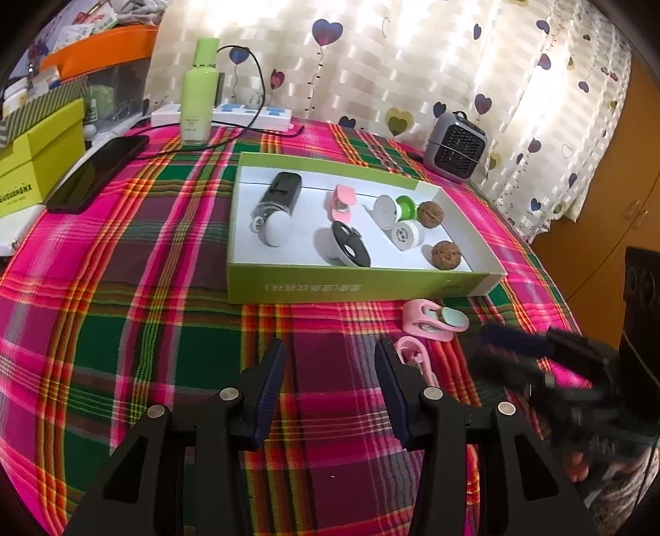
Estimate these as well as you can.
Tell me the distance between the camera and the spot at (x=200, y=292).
Approx. 14.5 centimeters.
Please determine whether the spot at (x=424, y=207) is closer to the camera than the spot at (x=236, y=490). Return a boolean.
False
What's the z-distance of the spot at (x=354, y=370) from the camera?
Approx. 14.3 centimeters.
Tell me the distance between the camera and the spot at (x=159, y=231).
Approx. 16.7 centimeters.
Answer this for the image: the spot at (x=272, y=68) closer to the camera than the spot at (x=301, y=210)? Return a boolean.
False
